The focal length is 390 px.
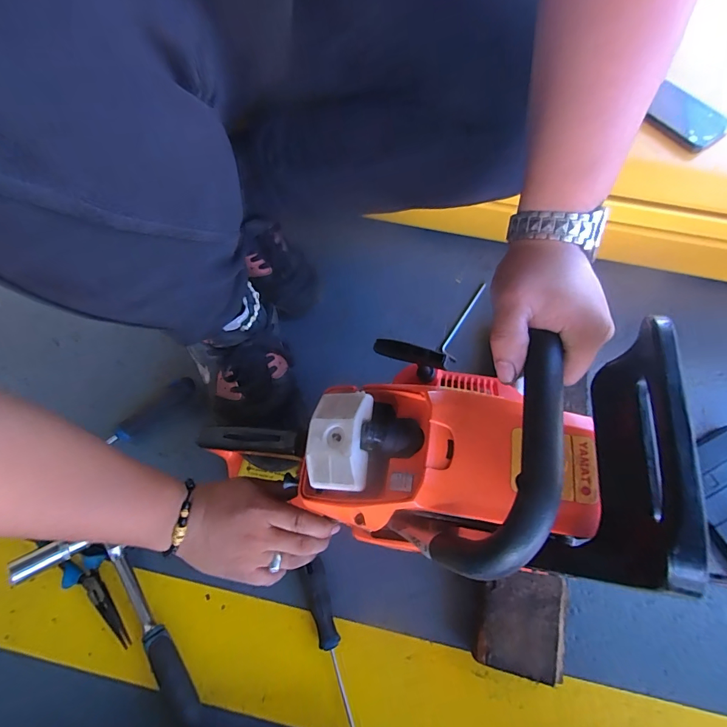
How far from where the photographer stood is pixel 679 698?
0.42m

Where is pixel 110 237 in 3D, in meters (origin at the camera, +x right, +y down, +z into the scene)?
(-0.114, -0.057, 0.176)

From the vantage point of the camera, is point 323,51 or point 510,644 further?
point 510,644

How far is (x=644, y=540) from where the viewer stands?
0.757ft

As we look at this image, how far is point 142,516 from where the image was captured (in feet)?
1.07

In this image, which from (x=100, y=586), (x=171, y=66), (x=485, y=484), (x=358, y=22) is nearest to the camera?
(x=171, y=66)

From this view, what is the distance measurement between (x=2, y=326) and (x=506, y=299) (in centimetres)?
68.5

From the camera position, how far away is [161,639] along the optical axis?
16.38 inches

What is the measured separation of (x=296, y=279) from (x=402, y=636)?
18.05 inches

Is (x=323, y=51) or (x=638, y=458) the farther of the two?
(x=323, y=51)

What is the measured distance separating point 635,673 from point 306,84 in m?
0.69

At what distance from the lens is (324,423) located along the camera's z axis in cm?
34.1

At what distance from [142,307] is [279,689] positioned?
1.385 ft

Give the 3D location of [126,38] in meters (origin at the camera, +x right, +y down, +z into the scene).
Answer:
(-0.093, -0.127, 0.154)

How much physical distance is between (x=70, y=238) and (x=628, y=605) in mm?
605

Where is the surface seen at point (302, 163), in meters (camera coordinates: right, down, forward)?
(-0.063, -0.208, 0.408)

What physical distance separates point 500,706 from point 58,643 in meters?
0.48

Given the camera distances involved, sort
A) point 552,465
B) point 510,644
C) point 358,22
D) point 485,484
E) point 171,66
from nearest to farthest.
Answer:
point 171,66
point 552,465
point 485,484
point 358,22
point 510,644

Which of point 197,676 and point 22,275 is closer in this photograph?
point 22,275

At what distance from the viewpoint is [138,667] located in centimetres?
40.9

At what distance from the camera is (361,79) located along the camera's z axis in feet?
1.15

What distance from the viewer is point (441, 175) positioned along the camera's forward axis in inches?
14.05

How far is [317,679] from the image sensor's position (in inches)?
16.34
